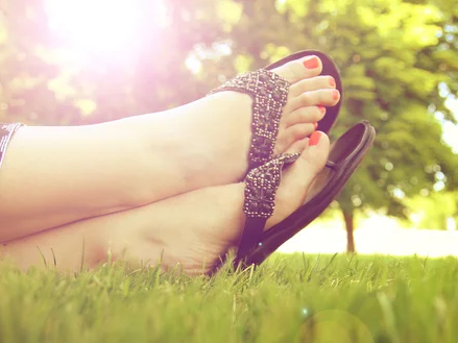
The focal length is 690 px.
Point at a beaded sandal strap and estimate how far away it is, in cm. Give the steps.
Pixel: (261, 199)
Endpoints: (238, 260), (282, 154)
Apparent span = √((282 − 238)² + (260 − 154)²) = 115 px
Physical span ≈ 11.2 cm
Depth = focal length × physical span / apparent span = 690 × 11.2 / 115 = 67.2 cm
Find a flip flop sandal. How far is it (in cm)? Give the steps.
Pixel: (307, 212)
Endpoints: (234, 261), (371, 127)
Apparent span = √((371 − 234)² + (261 − 127)²) = 192 px
Physical span ≈ 19.3 cm
Depth = focal length × physical span / apparent span = 690 × 19.3 / 192 = 69.4 cm
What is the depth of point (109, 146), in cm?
61.1
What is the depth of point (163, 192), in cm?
66.5
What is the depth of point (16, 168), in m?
0.576
